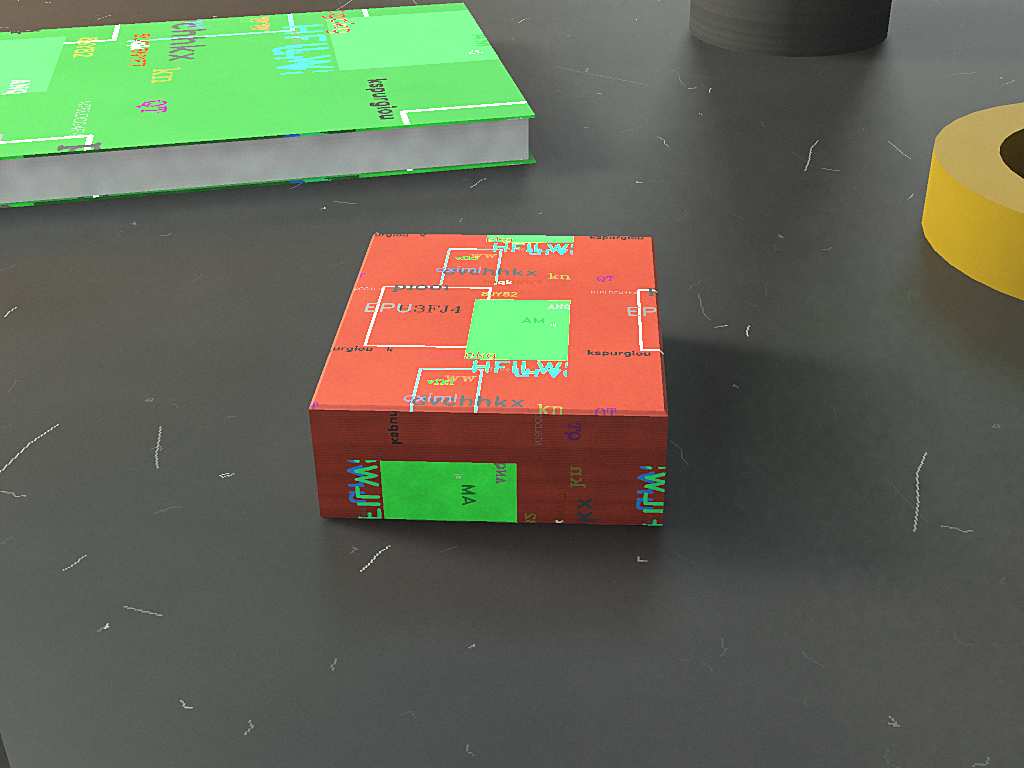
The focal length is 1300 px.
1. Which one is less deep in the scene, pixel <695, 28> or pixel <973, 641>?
pixel <973, 641>
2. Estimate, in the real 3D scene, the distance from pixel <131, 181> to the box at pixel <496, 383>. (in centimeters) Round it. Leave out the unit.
21
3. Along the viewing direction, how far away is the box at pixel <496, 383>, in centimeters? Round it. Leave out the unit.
26
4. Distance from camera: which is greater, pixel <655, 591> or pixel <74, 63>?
pixel <74, 63>
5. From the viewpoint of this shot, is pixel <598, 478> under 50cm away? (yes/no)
yes
